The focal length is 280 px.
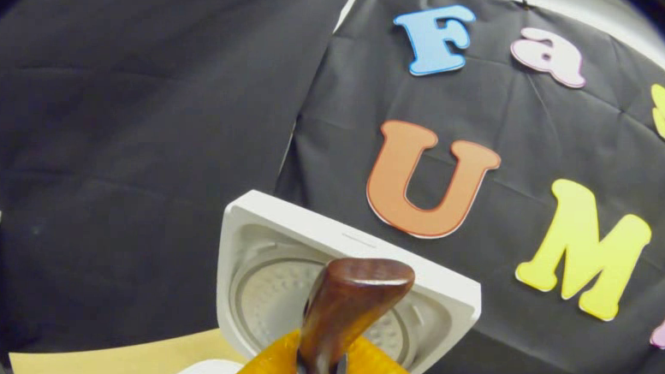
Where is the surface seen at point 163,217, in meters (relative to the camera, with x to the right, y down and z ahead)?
(-0.499, 0.089, 0.702)

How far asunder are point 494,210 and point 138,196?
100.2 centimetres

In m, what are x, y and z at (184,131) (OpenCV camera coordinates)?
(-0.423, -0.197, 0.705)

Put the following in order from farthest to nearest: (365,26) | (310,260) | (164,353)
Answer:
(365,26)
(164,353)
(310,260)

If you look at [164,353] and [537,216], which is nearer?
[164,353]

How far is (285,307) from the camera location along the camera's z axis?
18.9 centimetres

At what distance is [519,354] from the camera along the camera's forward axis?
42.7cm

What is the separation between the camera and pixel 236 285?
0.629 ft

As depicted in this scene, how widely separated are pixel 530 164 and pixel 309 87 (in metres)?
0.689

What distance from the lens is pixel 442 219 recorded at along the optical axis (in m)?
0.636

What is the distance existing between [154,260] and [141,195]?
0.237 metres

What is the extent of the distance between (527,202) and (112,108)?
47.41 inches

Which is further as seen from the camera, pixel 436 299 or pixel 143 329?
pixel 143 329

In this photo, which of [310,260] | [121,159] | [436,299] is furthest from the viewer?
[121,159]

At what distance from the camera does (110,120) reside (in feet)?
2.081

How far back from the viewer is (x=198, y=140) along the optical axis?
0.704m

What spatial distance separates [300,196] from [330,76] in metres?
0.450

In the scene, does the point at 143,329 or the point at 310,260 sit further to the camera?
the point at 143,329

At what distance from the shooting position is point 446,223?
631 mm

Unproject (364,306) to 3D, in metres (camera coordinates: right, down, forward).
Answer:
(0.010, 0.041, 0.076)

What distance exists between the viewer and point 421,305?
155 millimetres

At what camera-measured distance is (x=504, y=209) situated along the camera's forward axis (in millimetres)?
575

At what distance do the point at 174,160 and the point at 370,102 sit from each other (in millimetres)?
600
